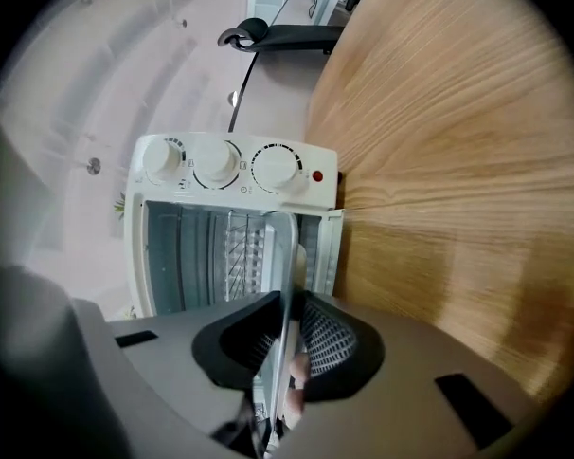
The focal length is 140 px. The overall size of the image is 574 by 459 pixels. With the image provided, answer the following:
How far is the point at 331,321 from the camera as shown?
0.234 feet

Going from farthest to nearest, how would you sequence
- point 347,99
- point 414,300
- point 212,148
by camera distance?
point 347,99
point 212,148
point 414,300

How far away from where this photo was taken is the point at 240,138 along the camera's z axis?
128 mm

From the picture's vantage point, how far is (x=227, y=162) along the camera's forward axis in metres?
0.122

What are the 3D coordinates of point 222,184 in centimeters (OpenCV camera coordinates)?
(-6.4, -4.4, 13.0)

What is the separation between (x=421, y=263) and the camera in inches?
2.80

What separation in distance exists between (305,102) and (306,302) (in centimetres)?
57.9

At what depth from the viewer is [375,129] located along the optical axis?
0.372 ft

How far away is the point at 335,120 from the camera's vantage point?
19.8 cm

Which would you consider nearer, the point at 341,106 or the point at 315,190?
the point at 315,190

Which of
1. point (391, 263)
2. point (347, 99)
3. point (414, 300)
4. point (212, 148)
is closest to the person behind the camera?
point (414, 300)

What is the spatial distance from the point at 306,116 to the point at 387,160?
42.1cm

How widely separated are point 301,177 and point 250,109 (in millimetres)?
422

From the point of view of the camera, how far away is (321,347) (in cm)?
7.5

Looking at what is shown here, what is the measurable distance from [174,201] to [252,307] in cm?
14.0

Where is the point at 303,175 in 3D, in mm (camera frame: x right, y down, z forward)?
(17, -57, 144)

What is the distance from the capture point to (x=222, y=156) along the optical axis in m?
0.121

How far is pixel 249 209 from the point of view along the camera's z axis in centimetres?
14.6

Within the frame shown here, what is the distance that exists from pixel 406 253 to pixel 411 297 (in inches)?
1.22

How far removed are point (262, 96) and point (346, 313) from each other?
59.6 cm

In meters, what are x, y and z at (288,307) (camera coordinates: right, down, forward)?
(0.001, 0.056, 0.096)

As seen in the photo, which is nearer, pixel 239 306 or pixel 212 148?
pixel 239 306
